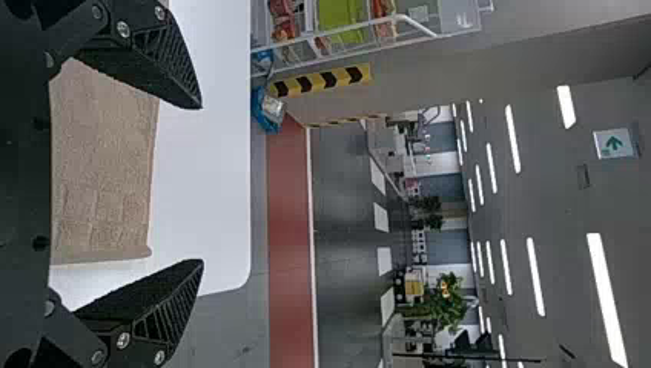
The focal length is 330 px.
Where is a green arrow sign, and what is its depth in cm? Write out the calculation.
Position in the image: (613, 143)
Edge pixels: (613, 129), (616, 156)
Span in the image = sqrt((616 - 613)^2 + (156 - 129)^2) = 27 px
Real span ≈ 22.0 cm
Depth = focal length * real span / span in the image = 330 * 22.0 / 27 = 268.9 cm
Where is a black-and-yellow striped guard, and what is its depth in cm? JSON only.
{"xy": [323, 78], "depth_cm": 240.9}
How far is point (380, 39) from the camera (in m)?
1.790
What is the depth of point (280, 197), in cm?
261.1
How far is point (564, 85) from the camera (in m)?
2.594
